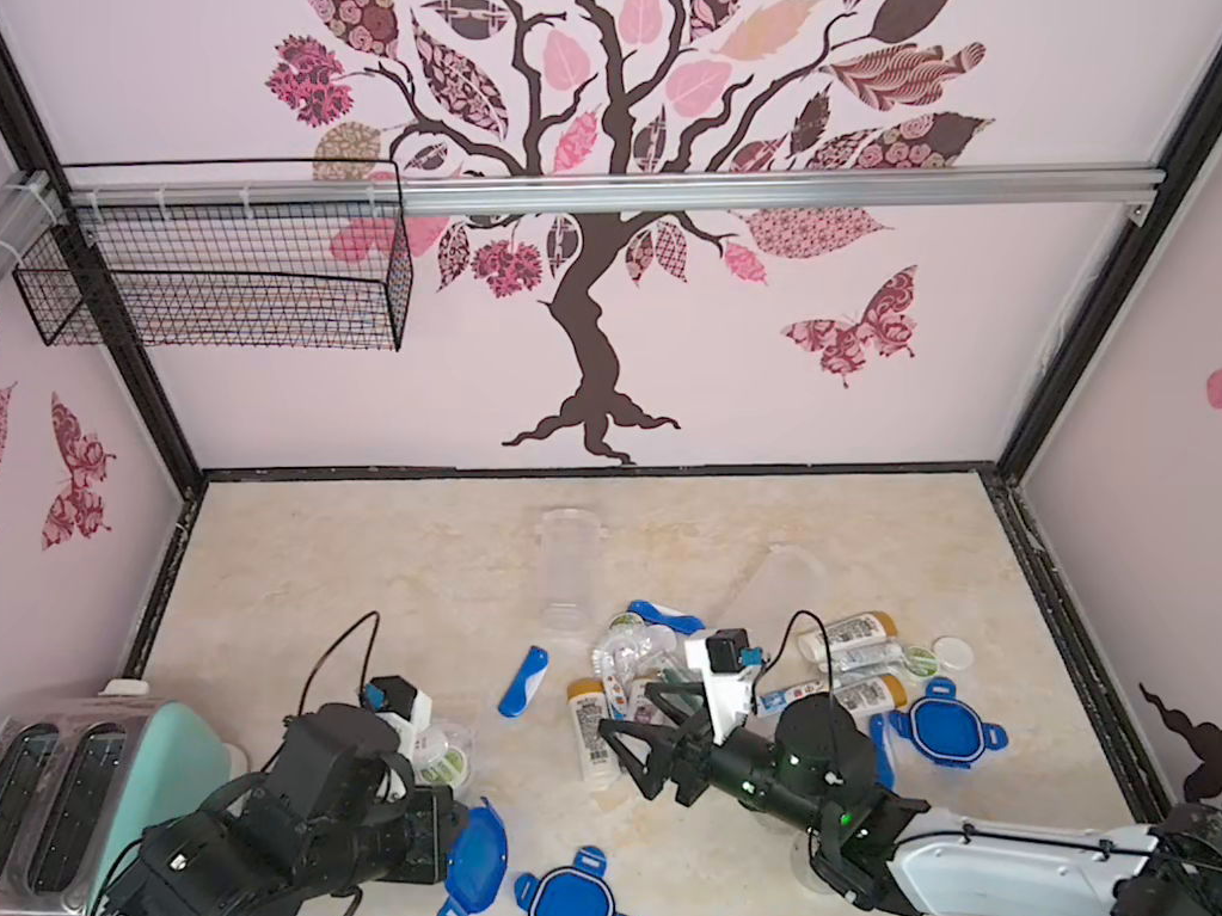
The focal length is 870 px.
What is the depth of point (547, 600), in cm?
109.2
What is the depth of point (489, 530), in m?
1.18
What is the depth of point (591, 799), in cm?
92.7
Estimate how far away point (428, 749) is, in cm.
80.7
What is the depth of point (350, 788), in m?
0.53
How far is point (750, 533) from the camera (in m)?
1.17
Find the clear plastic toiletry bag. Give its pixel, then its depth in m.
(630, 650), 1.020 m
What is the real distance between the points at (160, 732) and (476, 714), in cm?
33.6
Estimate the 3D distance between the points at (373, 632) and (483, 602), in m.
0.49
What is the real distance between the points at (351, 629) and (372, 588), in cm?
58.6
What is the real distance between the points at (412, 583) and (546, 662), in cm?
21.2
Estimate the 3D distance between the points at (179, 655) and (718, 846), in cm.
67.2
